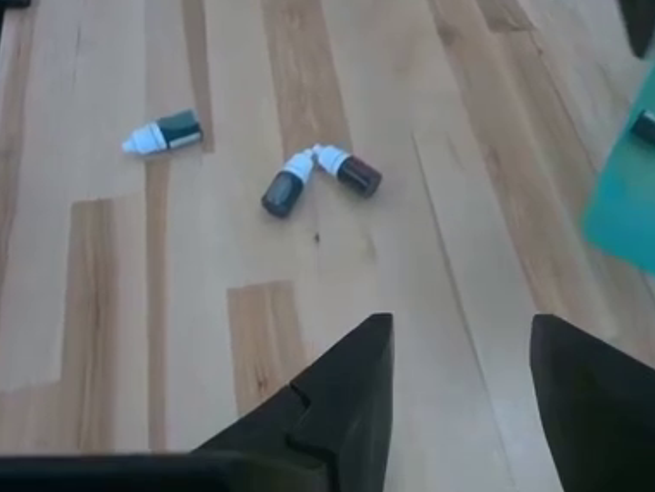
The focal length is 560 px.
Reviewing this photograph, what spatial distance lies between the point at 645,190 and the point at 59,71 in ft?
1.373

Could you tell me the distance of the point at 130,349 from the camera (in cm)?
32.2

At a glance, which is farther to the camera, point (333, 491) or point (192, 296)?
point (192, 296)

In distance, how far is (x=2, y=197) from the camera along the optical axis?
37.1cm

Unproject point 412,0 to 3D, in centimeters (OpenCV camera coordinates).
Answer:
(7.1, -20.3, 45.6)

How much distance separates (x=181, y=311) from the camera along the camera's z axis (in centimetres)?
33.1

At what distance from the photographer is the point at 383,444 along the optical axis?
8.9 centimetres

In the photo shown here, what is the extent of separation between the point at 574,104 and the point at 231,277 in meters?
0.278

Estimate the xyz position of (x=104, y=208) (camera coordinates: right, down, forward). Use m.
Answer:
(-0.134, -0.023, 0.365)

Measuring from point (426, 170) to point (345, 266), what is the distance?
91mm

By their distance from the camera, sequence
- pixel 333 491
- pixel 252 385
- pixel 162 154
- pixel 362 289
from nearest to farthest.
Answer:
pixel 333 491, pixel 252 385, pixel 362 289, pixel 162 154

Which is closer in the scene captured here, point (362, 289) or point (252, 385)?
point (252, 385)

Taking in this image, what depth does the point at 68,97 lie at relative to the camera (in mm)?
409

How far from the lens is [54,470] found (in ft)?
0.125

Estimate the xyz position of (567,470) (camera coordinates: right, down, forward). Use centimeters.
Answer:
(3.8, 3.5, 8.4)

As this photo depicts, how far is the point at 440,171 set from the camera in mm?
373

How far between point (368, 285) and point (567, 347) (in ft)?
0.826

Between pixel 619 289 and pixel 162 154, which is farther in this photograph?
pixel 162 154

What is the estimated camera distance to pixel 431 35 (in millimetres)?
436

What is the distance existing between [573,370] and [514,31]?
424 millimetres

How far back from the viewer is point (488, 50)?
16.84 inches

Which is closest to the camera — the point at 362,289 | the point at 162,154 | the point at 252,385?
the point at 252,385

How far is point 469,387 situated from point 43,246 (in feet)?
0.852
